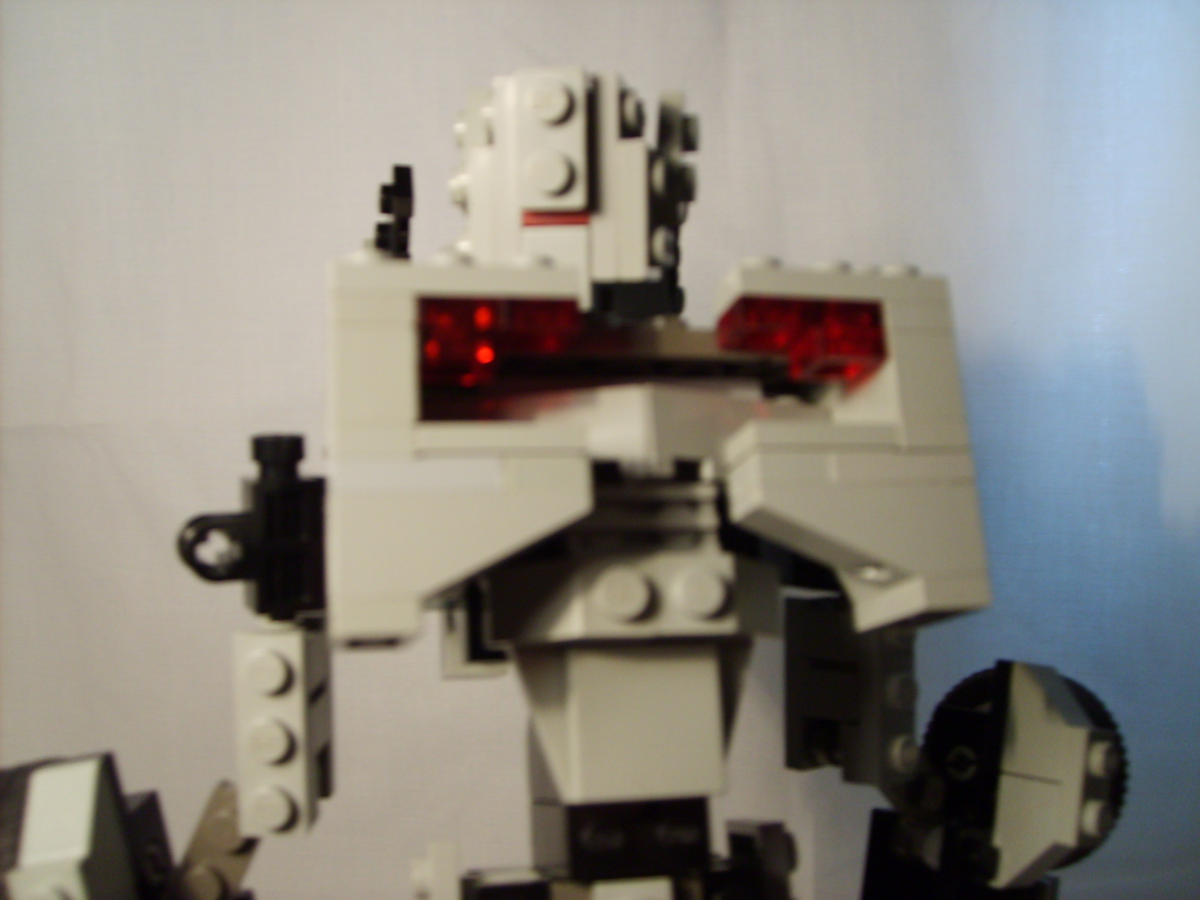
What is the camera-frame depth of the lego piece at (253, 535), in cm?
14.3
